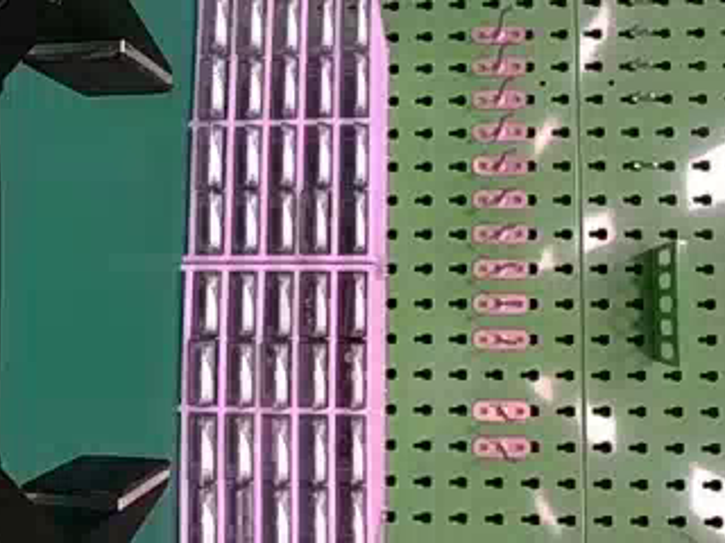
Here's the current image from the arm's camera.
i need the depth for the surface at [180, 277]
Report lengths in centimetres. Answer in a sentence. The camera is separated from the surface at [180, 277] by 58.7 cm.
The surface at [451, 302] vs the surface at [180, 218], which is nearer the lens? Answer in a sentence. Checking the surface at [451, 302] against the surface at [180, 218], the one with less depth is the surface at [180, 218].
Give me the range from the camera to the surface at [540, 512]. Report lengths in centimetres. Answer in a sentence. Looking through the camera, the surface at [540, 512] is about 64.8 cm away.
